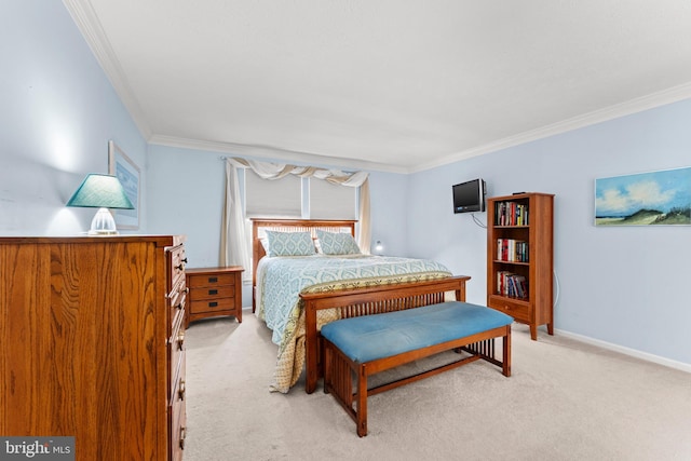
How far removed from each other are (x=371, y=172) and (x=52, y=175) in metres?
4.34

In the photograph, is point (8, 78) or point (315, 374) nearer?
point (8, 78)

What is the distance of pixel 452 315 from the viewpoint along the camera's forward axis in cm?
222

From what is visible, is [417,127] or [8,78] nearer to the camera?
[8,78]

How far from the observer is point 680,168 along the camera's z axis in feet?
7.97

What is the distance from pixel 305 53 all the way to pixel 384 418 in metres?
2.45

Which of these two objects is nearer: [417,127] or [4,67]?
[4,67]

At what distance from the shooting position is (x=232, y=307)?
11.7 feet

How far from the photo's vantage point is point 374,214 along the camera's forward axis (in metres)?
5.26

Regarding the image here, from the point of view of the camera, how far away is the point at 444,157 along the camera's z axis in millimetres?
4660

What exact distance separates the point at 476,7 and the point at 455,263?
3.61 metres

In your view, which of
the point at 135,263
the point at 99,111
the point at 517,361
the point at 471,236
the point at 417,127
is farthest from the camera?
the point at 471,236

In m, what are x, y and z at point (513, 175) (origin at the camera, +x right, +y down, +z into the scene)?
(2.20, -0.72, 3.74)

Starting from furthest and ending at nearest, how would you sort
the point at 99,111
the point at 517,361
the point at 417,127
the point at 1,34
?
1. the point at 417,127
2. the point at 517,361
3. the point at 99,111
4. the point at 1,34

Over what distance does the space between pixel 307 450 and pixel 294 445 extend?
0.08m

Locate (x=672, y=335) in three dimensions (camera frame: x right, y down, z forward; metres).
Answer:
(2.83, 0.91, 2.48)

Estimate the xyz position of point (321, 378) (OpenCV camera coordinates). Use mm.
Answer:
(-192, 1168, 2256)

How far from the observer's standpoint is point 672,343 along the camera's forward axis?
247cm

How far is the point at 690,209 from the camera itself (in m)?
2.38

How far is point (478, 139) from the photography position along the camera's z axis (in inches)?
150

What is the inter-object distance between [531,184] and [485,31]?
2408 mm

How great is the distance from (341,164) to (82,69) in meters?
3.56

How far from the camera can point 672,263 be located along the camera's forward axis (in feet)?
8.16
